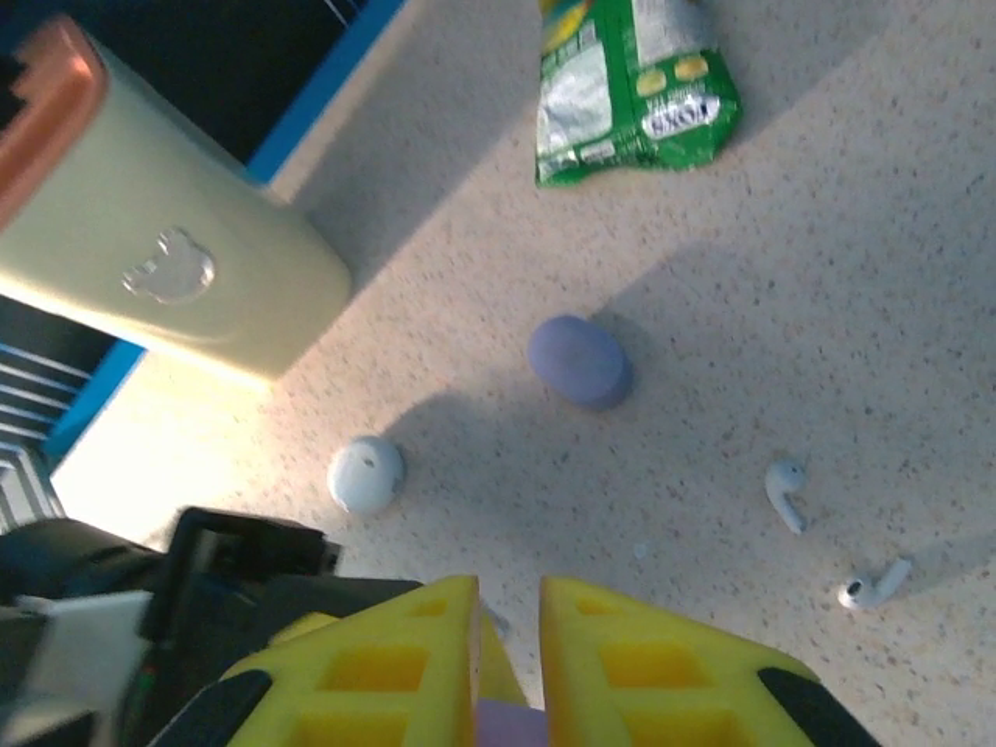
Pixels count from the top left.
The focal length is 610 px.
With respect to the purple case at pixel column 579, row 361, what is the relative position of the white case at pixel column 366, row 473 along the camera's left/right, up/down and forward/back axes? 0.122 m to the left; 0.066 m down; 0.043 m forward
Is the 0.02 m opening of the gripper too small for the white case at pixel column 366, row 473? yes
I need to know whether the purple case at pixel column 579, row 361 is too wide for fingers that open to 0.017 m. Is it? yes
